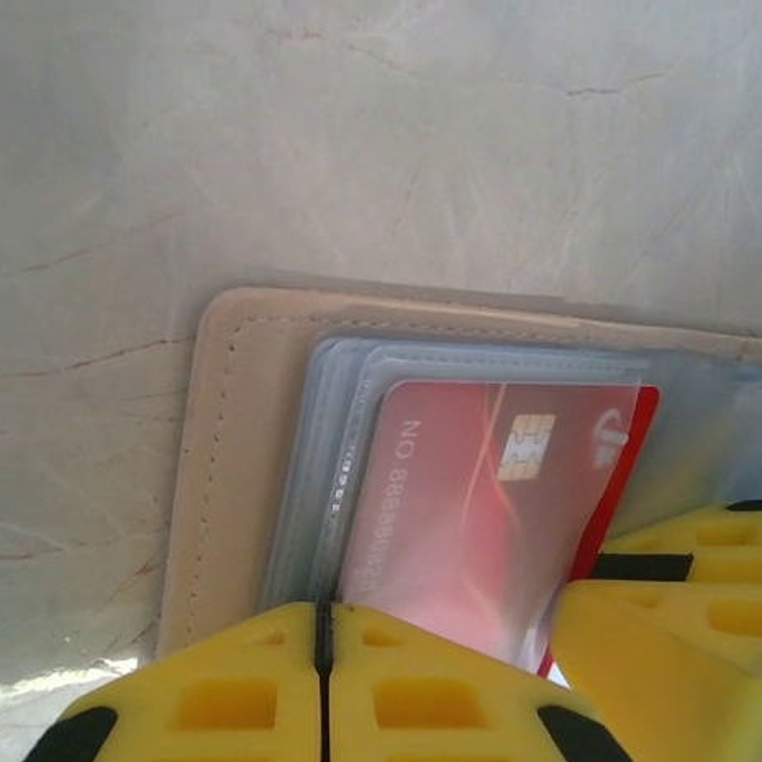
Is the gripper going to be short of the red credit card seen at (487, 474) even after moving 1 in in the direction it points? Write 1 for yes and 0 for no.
0
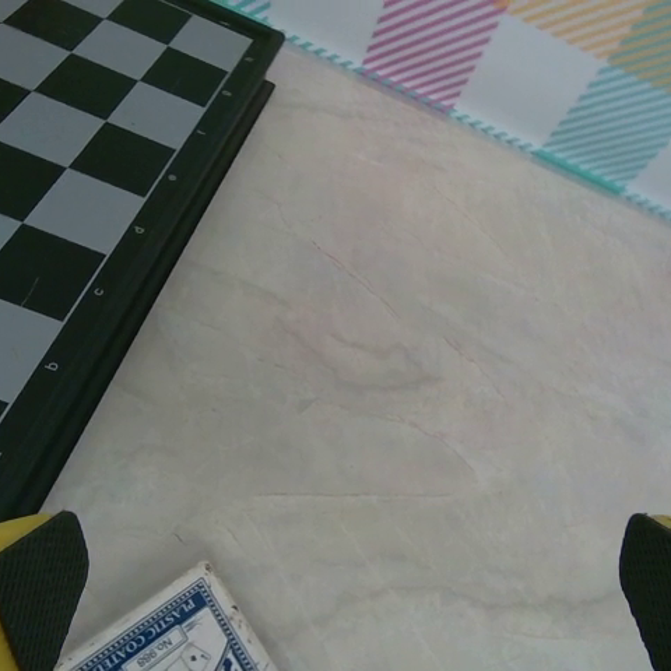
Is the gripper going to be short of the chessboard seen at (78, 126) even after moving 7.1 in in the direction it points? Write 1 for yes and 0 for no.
1
